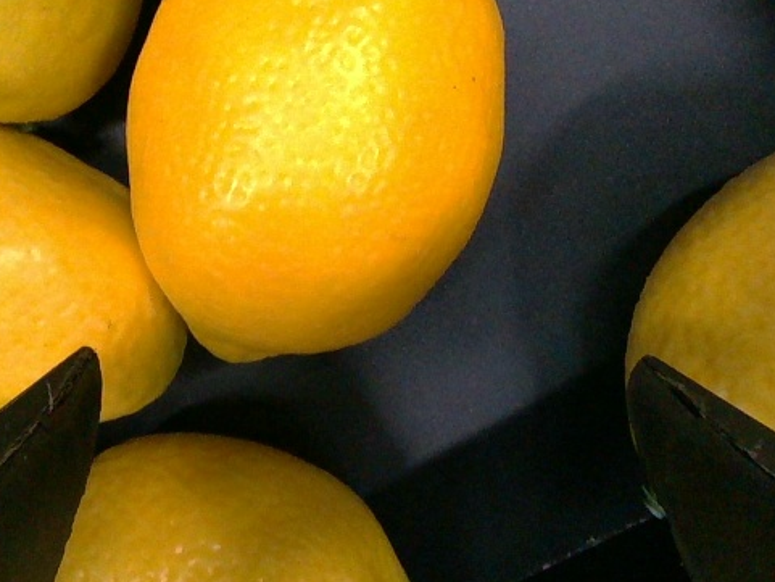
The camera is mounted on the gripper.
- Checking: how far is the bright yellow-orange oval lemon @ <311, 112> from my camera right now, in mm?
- 87 mm
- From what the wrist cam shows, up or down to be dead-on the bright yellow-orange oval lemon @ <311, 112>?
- up
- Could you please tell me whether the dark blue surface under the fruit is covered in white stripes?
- No, it's plain, without white stripes.
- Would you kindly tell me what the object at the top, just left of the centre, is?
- It is a yellow-orange citrus fruit that looks like a lemon.
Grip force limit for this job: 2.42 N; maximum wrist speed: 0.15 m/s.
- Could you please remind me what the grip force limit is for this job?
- The grip force limit for this job is 2.42 N.
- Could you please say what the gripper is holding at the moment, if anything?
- The gripper isn't holding anything between its jaws.
